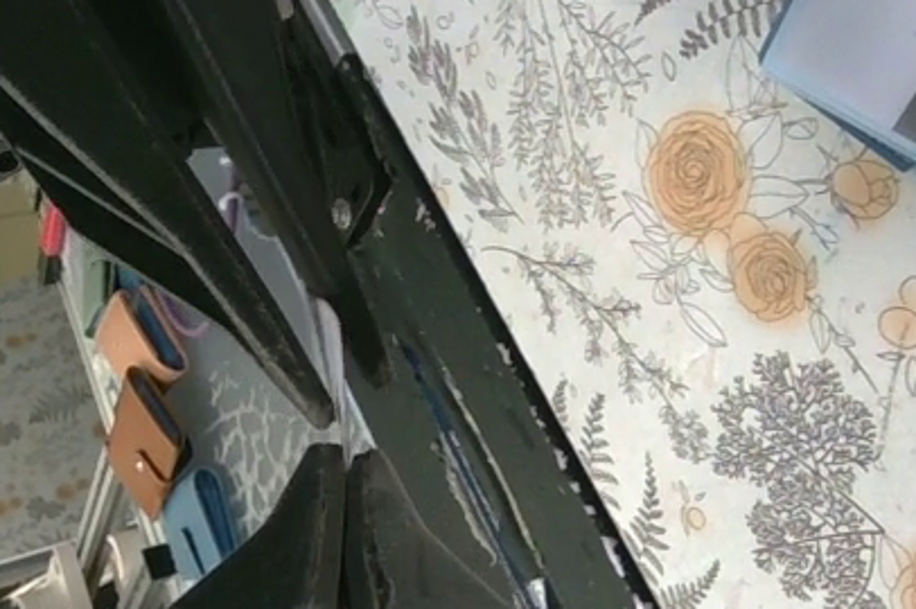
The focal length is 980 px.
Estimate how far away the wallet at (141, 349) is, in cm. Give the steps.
Actual size ≈ 7.4 cm
Edge pixels: (113, 297), (160, 384)
Apparent size = √((160 − 113)² + (384 − 297)²) = 99 px
Distance from the camera = focal length × actual size / apparent size = 980 × 7.4 / 99 = 73.3 cm
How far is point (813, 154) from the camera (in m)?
0.276
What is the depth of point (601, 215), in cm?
34.9
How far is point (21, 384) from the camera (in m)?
2.320
